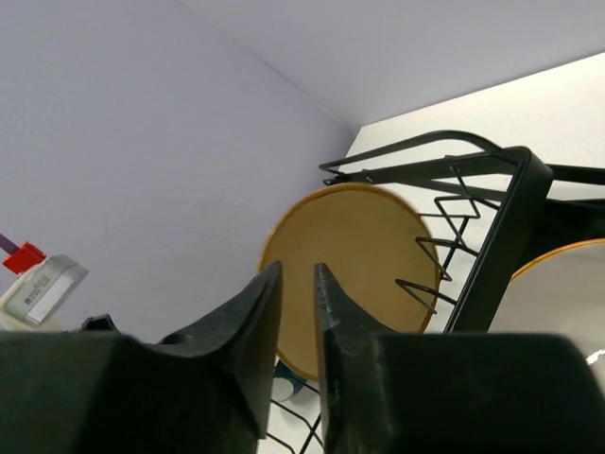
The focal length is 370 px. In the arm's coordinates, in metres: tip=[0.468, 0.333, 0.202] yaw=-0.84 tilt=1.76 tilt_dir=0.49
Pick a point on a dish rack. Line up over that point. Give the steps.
Dish rack: pixel (522, 224)
Where the gripper would land: (563, 427)
Error right in the image ≈ 0.066 m (measured in the arm's xy plane; from this camera angle, the point appears left of the landing spot)
Error up in the image ≈ 0.021 m
Image right, in the arm's axes = (cos(yaw), sin(yaw)) = (cos(-0.84), sin(-0.84)) = (0.667, -0.745)
Image up, in the arm's axes = (-sin(yaw), cos(yaw)) = (0.745, 0.667)
Move = error right · image right + error up · image up = 0.066 · (0.667, -0.745) + 0.021 · (0.745, 0.667) = (0.060, -0.035) m
New position = tip + move = (0.468, 0.333) + (0.060, -0.035) = (0.528, 0.298) m
Distance to move = √(0.060² + (-0.035)²) = 0.069 m
Lined up to begin with (within 0.02 m)? 0.069 ≥ 0.02, so no
